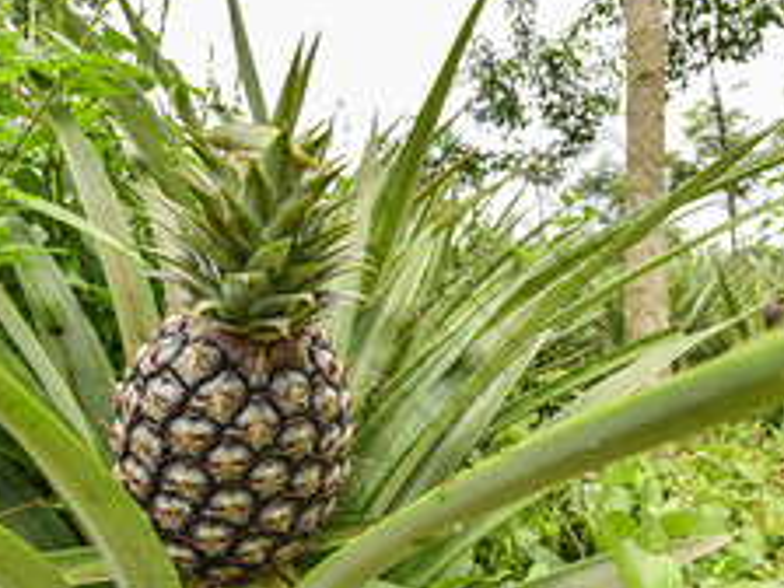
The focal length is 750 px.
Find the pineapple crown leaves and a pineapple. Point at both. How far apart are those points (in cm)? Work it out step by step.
Pineapple crown leaves: at (260, 232), depth ~ 44.8 cm
Pineapple: at (243, 365), depth ~ 44.4 cm
Offset across the image ~ 8.0 cm
Depth offset = 44.8 - 44.4 = 0.4 cm
Distance = sqrt(offset across the image**2 + depth offset**2) = sqrt(8.0**2 + 0.4**2) = 8.0 cm
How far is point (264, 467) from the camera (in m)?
0.434
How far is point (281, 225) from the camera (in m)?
0.446
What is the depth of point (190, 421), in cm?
43.0
